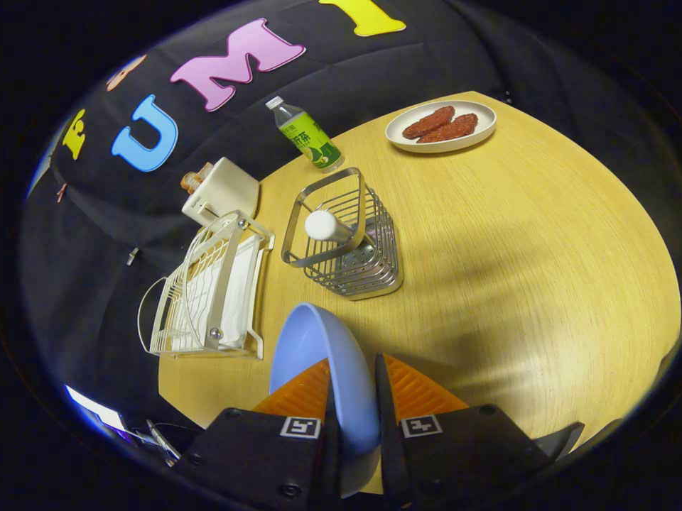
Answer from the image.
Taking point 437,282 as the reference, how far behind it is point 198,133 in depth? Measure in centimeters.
roughly 32.1 centimetres

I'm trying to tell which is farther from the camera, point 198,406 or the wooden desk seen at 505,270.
point 198,406

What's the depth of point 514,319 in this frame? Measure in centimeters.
roughly 13.9 centimetres

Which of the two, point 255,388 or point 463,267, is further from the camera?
point 255,388

